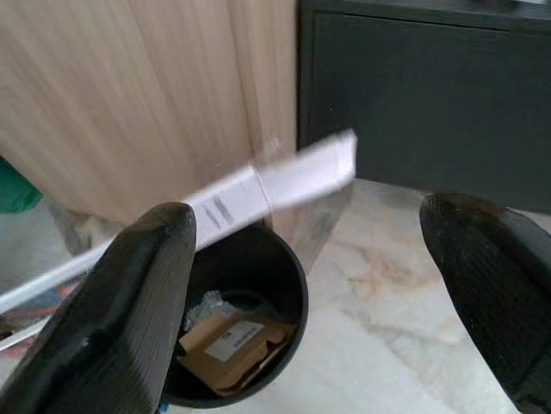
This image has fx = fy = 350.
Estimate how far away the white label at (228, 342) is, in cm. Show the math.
Real size ≈ 8.9 cm
Edge pixels: (213, 356), (252, 322)
Size in pixels = √((252 − 213)² + (356 − 322)²) = 52 px
Depth = focal length × real size ÷ size in pixels = 350 × 8.9 ÷ 52 = 59.9 cm
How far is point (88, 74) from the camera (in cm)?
43.3
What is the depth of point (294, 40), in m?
0.492
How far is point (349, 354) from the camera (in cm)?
72.3
